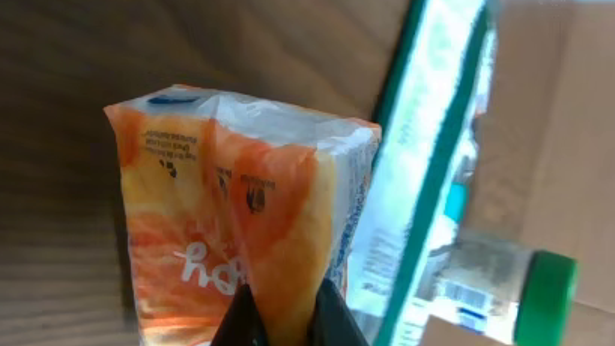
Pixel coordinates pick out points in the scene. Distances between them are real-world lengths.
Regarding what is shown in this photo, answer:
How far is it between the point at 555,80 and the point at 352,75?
58.4 cm

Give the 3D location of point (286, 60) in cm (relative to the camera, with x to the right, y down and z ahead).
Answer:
(-0.7, -3.8, 16.6)

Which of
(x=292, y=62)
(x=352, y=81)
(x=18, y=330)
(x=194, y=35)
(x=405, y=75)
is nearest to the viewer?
(x=18, y=330)

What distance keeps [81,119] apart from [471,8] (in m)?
0.23

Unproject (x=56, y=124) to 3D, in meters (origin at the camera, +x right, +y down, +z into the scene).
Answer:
(-0.055, -0.011, 0.102)

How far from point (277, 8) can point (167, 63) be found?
49 millimetres

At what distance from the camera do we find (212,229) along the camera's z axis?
0.10 metres

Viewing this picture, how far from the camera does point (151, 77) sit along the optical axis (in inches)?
4.74

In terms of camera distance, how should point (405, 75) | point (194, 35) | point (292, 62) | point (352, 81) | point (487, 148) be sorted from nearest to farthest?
1. point (194, 35)
2. point (292, 62)
3. point (352, 81)
4. point (405, 75)
5. point (487, 148)

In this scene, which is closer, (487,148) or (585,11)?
(487,148)

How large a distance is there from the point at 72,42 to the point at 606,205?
0.72 meters

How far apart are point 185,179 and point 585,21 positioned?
31.06 inches

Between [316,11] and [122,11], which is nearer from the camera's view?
[122,11]

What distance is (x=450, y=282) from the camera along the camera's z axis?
333 mm

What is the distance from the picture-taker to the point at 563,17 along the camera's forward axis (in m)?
0.65

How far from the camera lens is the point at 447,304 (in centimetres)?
33.6

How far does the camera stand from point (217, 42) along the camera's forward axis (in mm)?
137

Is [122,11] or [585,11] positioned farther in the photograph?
[585,11]

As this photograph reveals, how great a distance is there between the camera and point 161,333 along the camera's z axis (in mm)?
119

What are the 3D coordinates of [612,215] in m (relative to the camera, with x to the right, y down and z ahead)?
(0.398, 0.055, 0.662)

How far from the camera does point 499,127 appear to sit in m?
0.46

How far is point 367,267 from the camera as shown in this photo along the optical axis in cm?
23.2

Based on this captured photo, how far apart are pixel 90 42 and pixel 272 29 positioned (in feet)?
0.22
